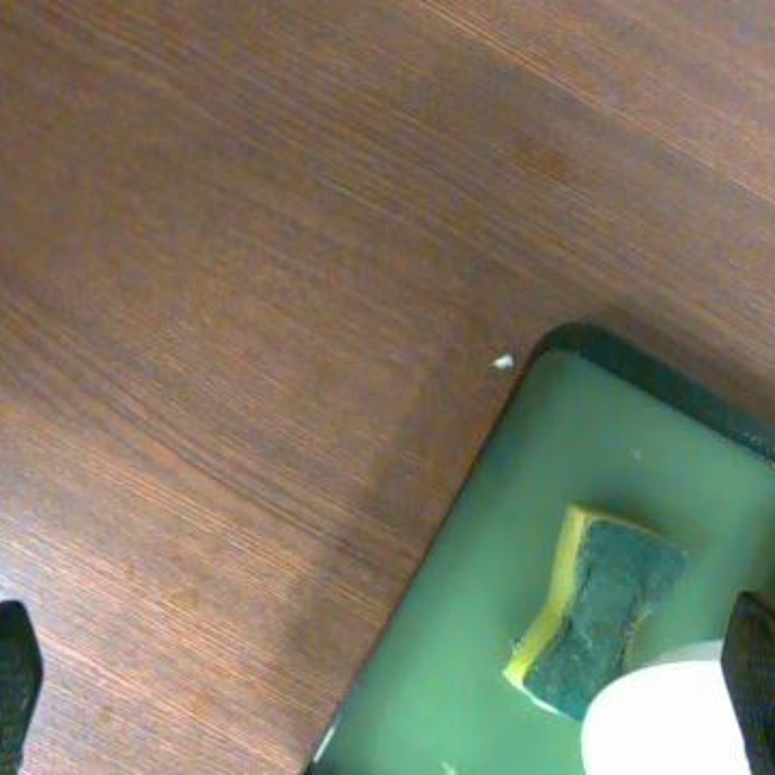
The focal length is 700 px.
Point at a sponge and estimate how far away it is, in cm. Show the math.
Location: (616, 567)
Opposite edges: (558, 711), (631, 524)
Size in the image = sqrt((631 - 558)^2 + (711 - 524)^2) = 201 px
Actual size ≈ 9.2 cm
Depth = focal length * actual size / size in the image = 700 * 9.2 / 201 = 32.0 cm
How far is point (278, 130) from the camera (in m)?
0.365
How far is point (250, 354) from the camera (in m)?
0.355
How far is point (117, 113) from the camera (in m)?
0.363
